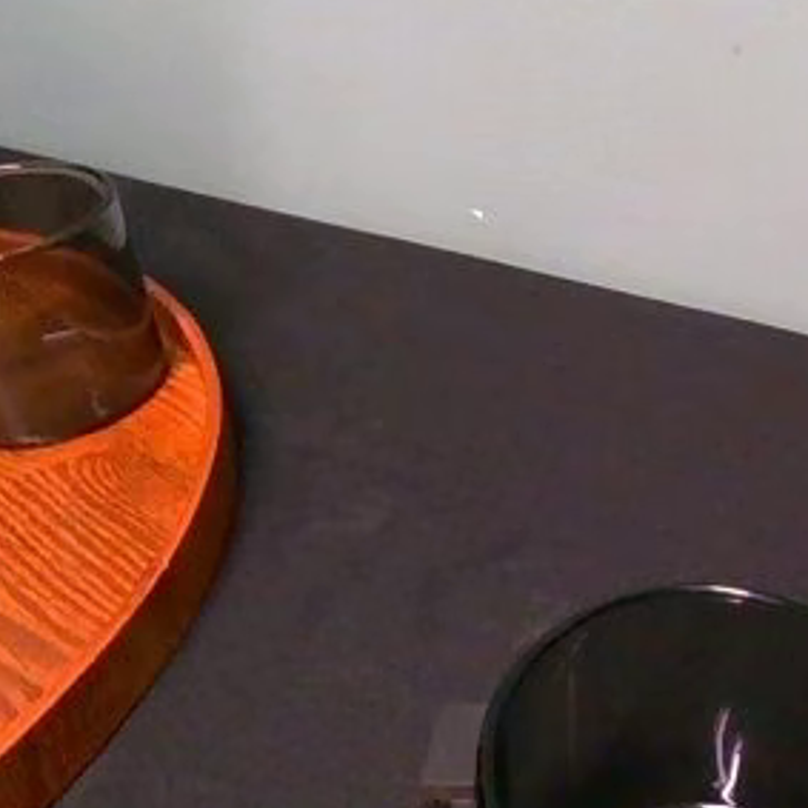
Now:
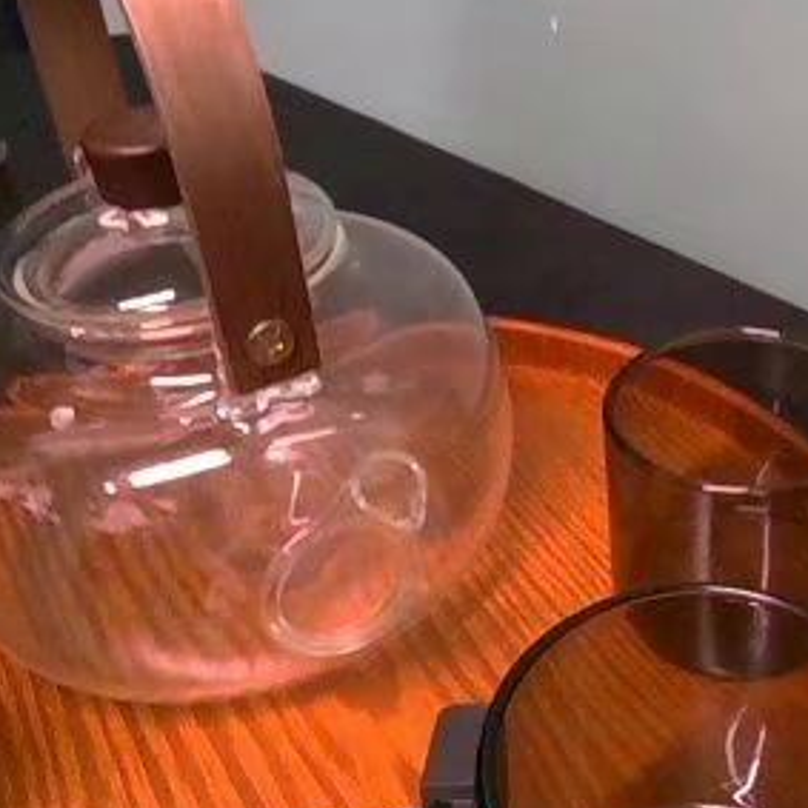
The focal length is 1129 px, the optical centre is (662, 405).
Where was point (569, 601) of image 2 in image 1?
out of view
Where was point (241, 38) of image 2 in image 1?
out of view
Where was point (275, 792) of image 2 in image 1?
out of view
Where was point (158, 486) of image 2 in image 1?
out of view
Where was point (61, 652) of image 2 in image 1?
out of view
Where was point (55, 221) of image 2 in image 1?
out of view
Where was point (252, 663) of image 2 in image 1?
out of view
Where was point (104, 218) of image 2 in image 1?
out of view
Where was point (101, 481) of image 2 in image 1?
out of view
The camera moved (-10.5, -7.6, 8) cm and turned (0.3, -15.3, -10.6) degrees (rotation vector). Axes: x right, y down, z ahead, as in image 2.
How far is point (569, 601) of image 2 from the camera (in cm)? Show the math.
In image 1: out of view, so can't triangulate
Depth by eye ≈ 29.6 cm
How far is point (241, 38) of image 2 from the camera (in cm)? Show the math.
In image 1: out of view, so can't triangulate
Depth by eye ≈ 19.9 cm
